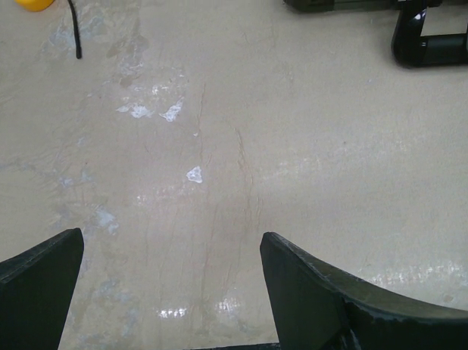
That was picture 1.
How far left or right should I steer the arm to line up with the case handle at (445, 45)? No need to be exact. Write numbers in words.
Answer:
Right: twenty-three centimetres.
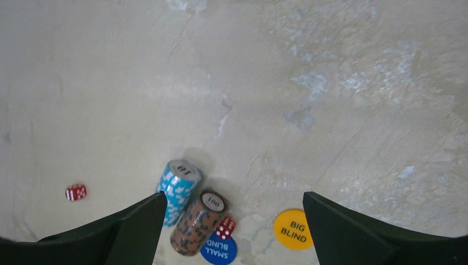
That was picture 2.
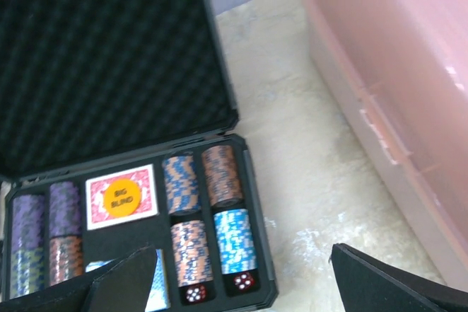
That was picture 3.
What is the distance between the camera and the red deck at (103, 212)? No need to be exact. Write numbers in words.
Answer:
Thirty-eight centimetres.
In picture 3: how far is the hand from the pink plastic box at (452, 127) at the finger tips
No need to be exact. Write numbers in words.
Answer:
Nineteen centimetres.
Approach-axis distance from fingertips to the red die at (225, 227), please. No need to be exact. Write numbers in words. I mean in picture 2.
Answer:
Five centimetres.
